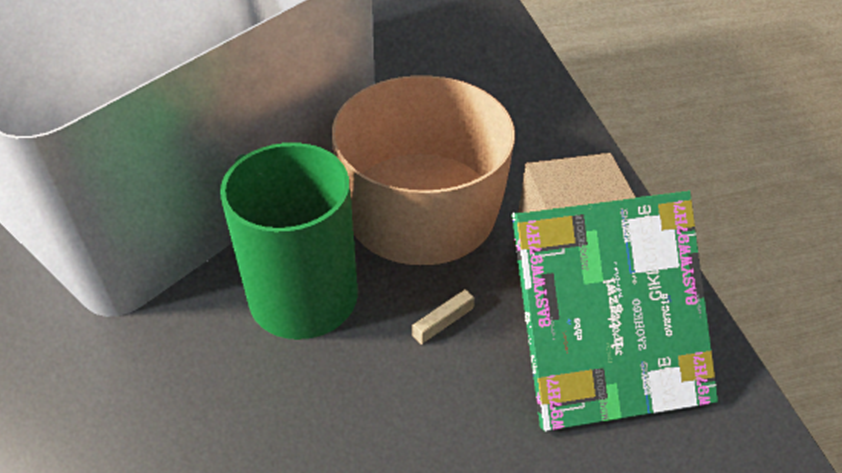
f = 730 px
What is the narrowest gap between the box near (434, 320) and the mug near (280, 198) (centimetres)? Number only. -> 5.0
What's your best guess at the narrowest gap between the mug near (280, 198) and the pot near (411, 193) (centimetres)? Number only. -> 1.9
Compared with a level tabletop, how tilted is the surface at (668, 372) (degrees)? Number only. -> 42
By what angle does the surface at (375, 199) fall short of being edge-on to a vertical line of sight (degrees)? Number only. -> 1
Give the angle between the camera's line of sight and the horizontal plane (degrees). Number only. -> 47
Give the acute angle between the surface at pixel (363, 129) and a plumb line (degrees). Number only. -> 3
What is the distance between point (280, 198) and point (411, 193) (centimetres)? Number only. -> 9.6
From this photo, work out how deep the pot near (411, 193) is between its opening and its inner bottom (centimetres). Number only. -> 7.9
